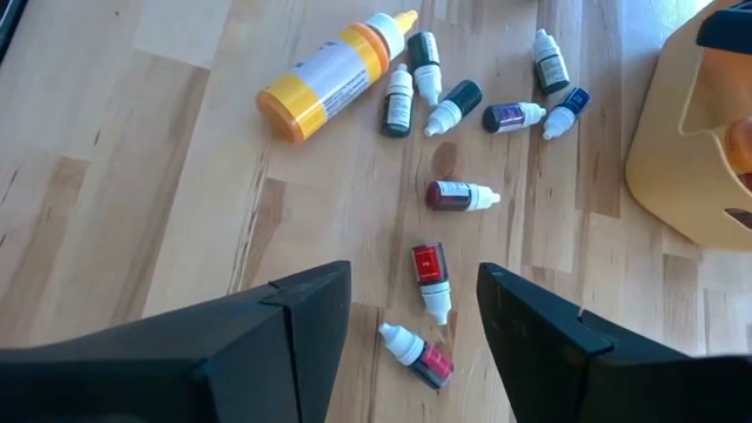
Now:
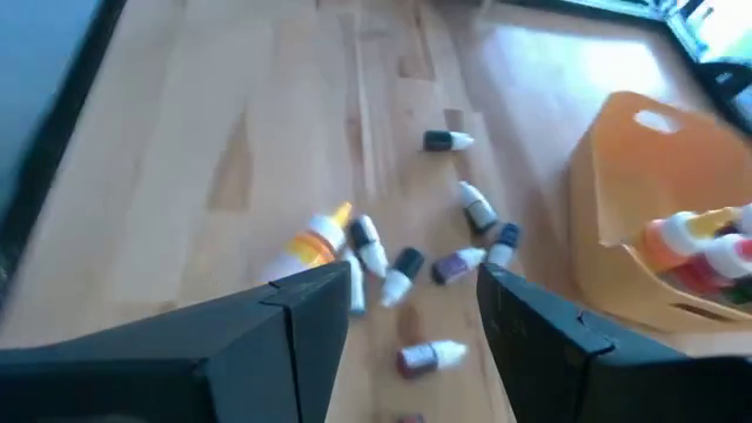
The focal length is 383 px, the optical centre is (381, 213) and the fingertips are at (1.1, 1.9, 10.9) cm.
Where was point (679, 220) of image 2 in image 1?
out of view
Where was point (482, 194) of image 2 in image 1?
[559, 49]
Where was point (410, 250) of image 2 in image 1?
[470, 85]
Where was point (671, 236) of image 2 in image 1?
out of view
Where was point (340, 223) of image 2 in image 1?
[403, 29]
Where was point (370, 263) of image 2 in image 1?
[423, 86]
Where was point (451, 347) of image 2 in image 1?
[487, 192]
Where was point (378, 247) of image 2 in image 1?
[436, 72]
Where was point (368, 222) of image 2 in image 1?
[431, 41]
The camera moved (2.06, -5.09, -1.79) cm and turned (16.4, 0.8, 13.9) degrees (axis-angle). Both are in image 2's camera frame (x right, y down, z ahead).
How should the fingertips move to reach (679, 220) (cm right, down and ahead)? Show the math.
Match in image 1: out of view, so can't triangulate
Depth: about 25.5 cm
Right of the camera: about 20.1 cm
Down from the camera: about 0.5 cm
Offset = (right, down, depth) - fingertips = (20.1, 0.5, 25.5) - (1.1, 1.9, 10.9) = (19.0, -1.4, 14.6) cm
Would the fingertips close on that exact spot? no
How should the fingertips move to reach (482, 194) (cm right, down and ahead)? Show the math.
Match in image 1: (559, 49)
Lens distortion: small
With the camera's turn undone = (559, 49) rotated by (-16.4, -0.8, -13.9) degrees = (510, 134)
Parallax in y = 134 - 194 = -60 px
Pixels from centre = 134 - 213 = -79 px
Depth = (focal length * move down - pixels from centre * move ahead) / parallax = (383 * (-5.09) - (-79) * (-1.79)) / (-60) = (-1949.47 - 141.41) / (-60) = -2090.88 / (-60) = 34.8 cm
Right of the camera = (x - centre x) * depth / focal length = (482 - 381) * 34.8 / 383 = 9.2 cm
Down from the camera = (y - centre y) * depth / focal length = (194 - 213) * 34.8 / 383 = -1.7 cm
Offset = (right, down, depth) - fingertips = (9.2, -1.7, 34.8) - (1.1, 1.9, 10.9) = (8.1, -3.6, 23.9) cm
Would the fingertips close on that exact spot? no
